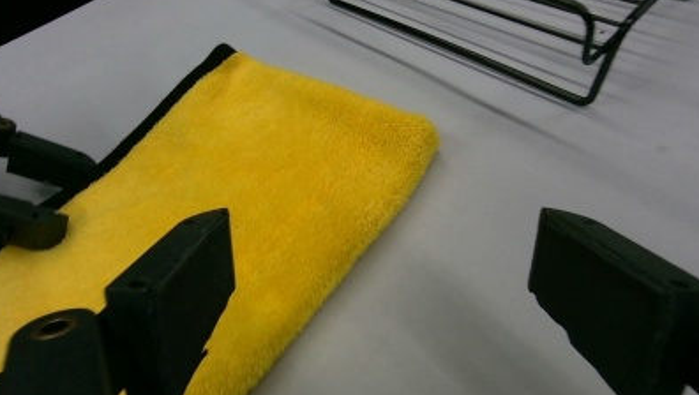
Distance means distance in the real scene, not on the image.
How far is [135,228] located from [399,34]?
193mm

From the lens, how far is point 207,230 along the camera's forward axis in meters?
0.09

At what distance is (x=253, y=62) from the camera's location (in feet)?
0.73

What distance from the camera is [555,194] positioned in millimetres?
164

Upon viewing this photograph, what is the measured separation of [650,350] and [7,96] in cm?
40.2

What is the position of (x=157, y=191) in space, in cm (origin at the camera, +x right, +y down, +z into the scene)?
(-9.3, -0.3, 18.5)

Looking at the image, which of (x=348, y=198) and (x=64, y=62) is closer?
(x=348, y=198)

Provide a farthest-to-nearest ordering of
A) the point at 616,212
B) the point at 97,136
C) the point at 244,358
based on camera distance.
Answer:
the point at 97,136
the point at 616,212
the point at 244,358

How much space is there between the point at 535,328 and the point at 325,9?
254 millimetres

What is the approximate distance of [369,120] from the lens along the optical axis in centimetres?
17.9

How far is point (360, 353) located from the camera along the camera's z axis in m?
0.14

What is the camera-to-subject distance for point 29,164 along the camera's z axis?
0.638 feet

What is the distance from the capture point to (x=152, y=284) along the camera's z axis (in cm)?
6.4

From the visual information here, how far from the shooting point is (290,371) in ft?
0.46

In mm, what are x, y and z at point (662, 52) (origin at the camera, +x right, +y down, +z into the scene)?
(163, -76, 201)

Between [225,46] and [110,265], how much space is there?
0.14 metres

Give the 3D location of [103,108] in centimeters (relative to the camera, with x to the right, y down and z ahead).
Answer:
(-17.0, -6.1, 26.2)

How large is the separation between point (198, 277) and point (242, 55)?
18.2 centimetres

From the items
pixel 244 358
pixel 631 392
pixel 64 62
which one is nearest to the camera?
pixel 631 392

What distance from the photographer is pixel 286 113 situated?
0.20 metres

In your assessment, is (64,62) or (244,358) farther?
(64,62)

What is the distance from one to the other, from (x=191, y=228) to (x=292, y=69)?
18.7 cm
